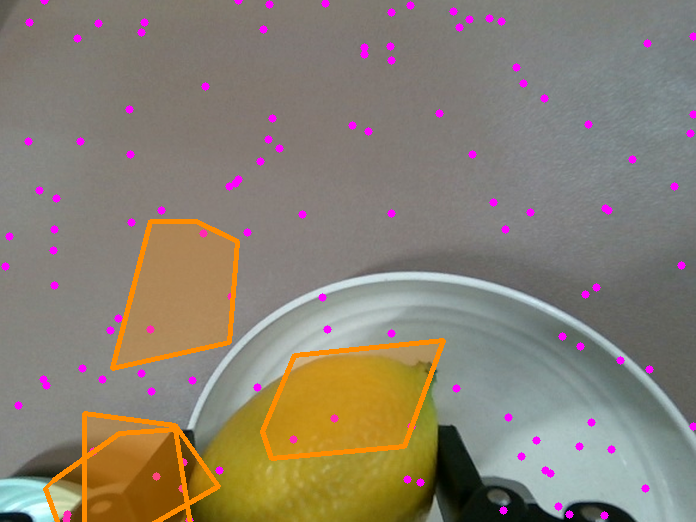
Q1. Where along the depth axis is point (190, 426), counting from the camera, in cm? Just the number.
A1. 18.6

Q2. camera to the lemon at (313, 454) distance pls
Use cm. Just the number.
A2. 11.8

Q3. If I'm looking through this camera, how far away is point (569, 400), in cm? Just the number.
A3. 15.4

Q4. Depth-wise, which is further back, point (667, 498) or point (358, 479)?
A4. point (667, 498)

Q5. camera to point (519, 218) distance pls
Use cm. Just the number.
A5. 16.9

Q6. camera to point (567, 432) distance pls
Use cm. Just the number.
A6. 15.3

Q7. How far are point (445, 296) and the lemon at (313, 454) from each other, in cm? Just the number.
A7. 7.7

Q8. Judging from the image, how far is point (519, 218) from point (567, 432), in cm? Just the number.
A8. 7.5

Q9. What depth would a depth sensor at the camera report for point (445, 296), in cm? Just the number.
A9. 16.9

